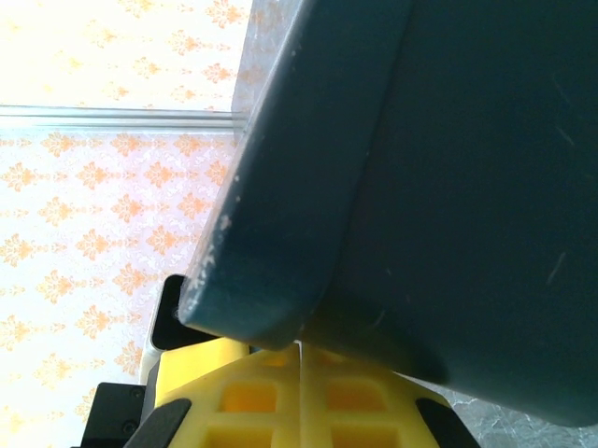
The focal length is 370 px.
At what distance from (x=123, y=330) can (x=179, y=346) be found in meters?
0.559

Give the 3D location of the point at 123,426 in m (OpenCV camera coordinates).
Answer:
(-0.074, 0.085, 0.149)

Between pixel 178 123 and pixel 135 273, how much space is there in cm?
32.7

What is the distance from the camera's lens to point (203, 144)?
0.808 m

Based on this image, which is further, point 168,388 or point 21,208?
point 21,208

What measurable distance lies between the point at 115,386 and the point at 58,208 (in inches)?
25.84

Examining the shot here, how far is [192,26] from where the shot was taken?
1.874ft

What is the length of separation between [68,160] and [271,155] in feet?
2.672

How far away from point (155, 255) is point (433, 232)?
0.730 meters

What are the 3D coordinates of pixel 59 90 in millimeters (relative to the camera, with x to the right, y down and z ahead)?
(-449, -242, 667)

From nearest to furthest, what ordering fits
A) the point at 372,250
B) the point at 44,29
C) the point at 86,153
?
the point at 372,250
the point at 44,29
the point at 86,153

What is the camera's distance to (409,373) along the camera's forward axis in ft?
0.212

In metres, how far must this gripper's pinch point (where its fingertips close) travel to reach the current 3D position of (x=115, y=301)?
0.684

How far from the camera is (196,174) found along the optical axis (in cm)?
78.5

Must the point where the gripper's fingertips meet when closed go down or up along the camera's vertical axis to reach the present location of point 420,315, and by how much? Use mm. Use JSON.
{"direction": "up", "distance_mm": 21}

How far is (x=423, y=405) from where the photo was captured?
62 millimetres

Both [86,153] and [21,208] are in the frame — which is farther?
[86,153]

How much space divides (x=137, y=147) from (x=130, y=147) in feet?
0.048

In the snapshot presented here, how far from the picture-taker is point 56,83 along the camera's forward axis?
65.0 centimetres

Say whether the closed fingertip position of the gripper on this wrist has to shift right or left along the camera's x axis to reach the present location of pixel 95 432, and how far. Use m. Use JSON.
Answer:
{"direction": "left", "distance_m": 0.083}

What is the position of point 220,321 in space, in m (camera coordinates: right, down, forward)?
(-0.013, 0.016, 0.057)

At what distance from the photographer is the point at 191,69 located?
665 millimetres

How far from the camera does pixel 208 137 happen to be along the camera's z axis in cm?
81.6

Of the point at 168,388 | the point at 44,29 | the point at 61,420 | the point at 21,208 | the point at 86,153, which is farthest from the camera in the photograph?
the point at 86,153

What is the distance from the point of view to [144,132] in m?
0.775

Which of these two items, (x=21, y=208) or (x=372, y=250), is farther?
(x=21, y=208)

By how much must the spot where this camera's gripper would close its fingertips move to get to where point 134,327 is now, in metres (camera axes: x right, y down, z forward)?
(-0.311, 0.160, 0.574)
